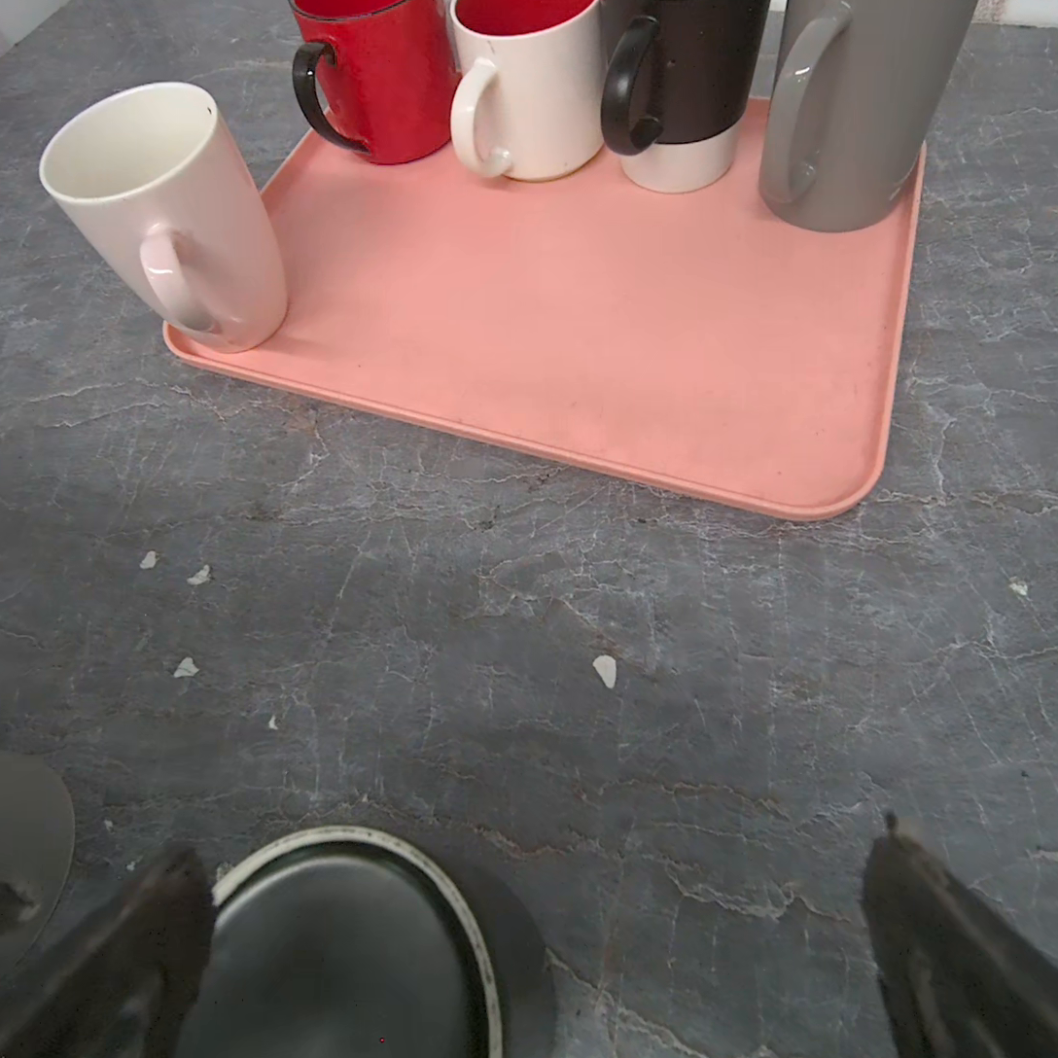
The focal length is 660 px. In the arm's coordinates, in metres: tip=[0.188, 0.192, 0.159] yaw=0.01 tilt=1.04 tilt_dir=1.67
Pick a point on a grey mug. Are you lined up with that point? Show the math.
Grey mug: pixel (883, 5)
Where the gripper would land if lowered straight down: (603, 925)
Gap right in the picture ≈ 0.141 m
Gap up in the picture ≈ 0.295 m
Picture right, in the arm's axes = (cos(yaw), sin(yaw)) = (cos(0.01), sin(0.01)) = (1.000, 0.010)
Picture up, in the arm's axes = (-sin(yaw), cos(yaw)) = (-0.010, 1.000)
Move = gap right × picture right + gap up × picture up = 0.141 × (1.000, 0.010) + 0.295 × (-0.010, 1.000) = (0.138, 0.296) m
Goal = tip + move = (0.188, 0.192) + (0.138, 0.296) = (0.326, 0.488) m
Length of the move = √(0.138² + 0.296²) = 0.327 m
Lined up (within 0.02 m)? 0.327 ≥ 0.02, so no
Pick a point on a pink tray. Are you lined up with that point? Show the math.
Pink tray: pixel (662, 341)
Where the gripper would land if lowered straight down: (603, 925)
Gap right in the picture ≈ 0.046 m
Gap up in the picture ≈ 0.238 m
Picture right, in the arm's axes = (cos(yaw), sin(yaw)) = (cos(0.01), sin(0.01)) = (1.000, 0.010)
Picture up, in the arm's axes = (-sin(yaw), cos(yaw)) = (-0.010, 1.000)
Move = gap right × picture right + gap up × picture up = 0.046 × (1.000, 0.010) + 0.238 × (-0.010, 1.000) = (0.044, 0.238) m
Goal = tip + move = (0.188, 0.192) + (0.044, 0.238) = (0.232, 0.430) m
Length of the move = √(0.044² + 0.238²) = 0.242 m
Lined up (within 0.02 m)? 0.242 ≥ 0.02, so no
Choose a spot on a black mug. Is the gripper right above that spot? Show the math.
Black mug: pixel (650, 17)
Where the gripper would land if lowered straight down: (603, 925)
Gap right in the picture ≈ 0.051 m
Gap up in the picture ≈ 0.336 m
Picture right, in the arm's axes = (cos(yaw), sin(yaw)) = (cos(0.01), sin(0.01)) = (1.000, 0.010)
Picture up, in the arm's axes = (-sin(yaw), cos(yaw)) = (-0.010, 1.000)
Move = gap right × picture right + gap up × picture up = 0.051 × (1.000, 0.010) + 0.336 × (-0.010, 1.000) = (0.048, 0.337) m
Goal = tip + move = (0.188, 0.192) + (0.048, 0.337) = (0.236, 0.529) m
Length of the move = √(0.048² + 0.337²) = 0.340 m
Lined up (within 0.02 m)? 0.340 ≥ 0.02, so no
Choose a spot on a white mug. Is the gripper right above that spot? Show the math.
White mug: pixel (163, 211)
Where the gripper would land if lowered straight down: (603, 925)
Gap right in the picture ≈ -0.164 m
Gap up in the picture ≈ 0.246 m
Picture right, in the arm's axes = (cos(yaw), sin(yaw)) = (cos(0.01), sin(0.01)) = (1.000, 0.010)
Picture up, in the arm's axes = (-sin(yaw), cos(yaw)) = (-0.010, 1.000)
Move = gap right × picture right + gap up × picture up = -0.164 × (1.000, 0.010) + 0.246 × (-0.010, 1.000) = (-0.166, 0.244) m
Goal = tip + move = (0.188, 0.192) + (-0.166, 0.244) = (0.022, 0.436) m
Length of the move = √((-0.166)² + 0.244²) = 0.295 m
Lined up (within 0.02 m)? 0.295 ≥ 0.02, so no
